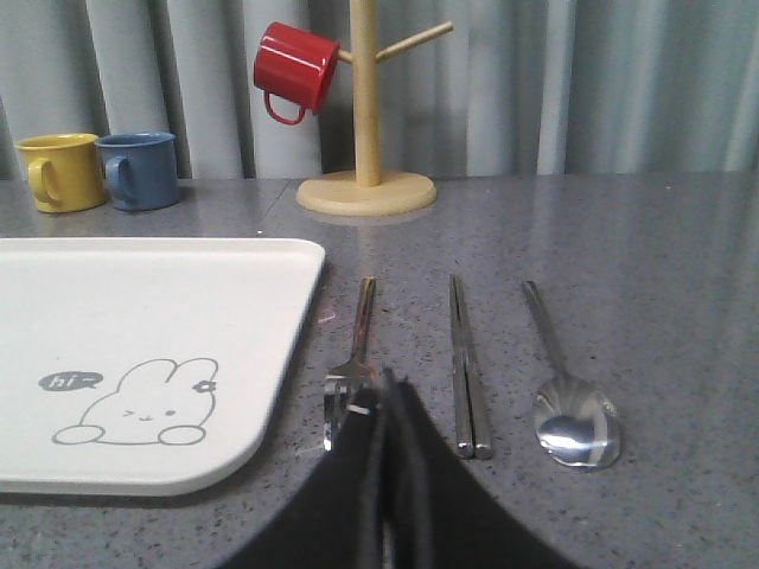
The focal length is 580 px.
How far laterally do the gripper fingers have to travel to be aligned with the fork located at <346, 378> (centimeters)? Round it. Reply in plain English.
The lateral offset of the fork located at <346, 378> from the gripper fingertips is 2 cm to the left.
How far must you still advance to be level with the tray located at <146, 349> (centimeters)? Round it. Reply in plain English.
Along the gripper's pointing direction, the tray located at <146, 349> lies ahead of the fingertips by 20 cm.
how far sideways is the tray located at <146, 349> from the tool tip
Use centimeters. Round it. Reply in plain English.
To line the gripper up with the tray located at <146, 349>, it needs to move 13 cm to the left.
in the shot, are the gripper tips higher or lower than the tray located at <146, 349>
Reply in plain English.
In the shot, the gripper tips appear lower than the tray located at <146, 349>.
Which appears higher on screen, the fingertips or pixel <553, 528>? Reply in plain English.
In the shot, the fingertips appear higher than pixel <553, 528>.
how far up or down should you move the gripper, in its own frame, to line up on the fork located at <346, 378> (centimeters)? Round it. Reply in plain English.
The up/down offset of the fork located at <346, 378> from the tool axis, in the end effector's frame, is 8 cm down.
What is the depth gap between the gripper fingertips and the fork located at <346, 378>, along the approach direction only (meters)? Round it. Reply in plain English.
The axial distance from the jaws to the fork located at <346, 378> is 0.16 m.
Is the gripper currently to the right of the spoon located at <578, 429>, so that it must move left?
no
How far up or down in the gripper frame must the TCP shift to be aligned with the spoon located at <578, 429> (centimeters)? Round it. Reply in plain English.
For the arm to point straight at the spoon located at <578, 429>, its up/down shift in the gripper's own frame is 9 cm down.
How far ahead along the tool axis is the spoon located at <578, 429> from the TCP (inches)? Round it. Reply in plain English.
The forward distance from the fingertips along the gripper's pointing direction to the spoon located at <578, 429> is 5 in.
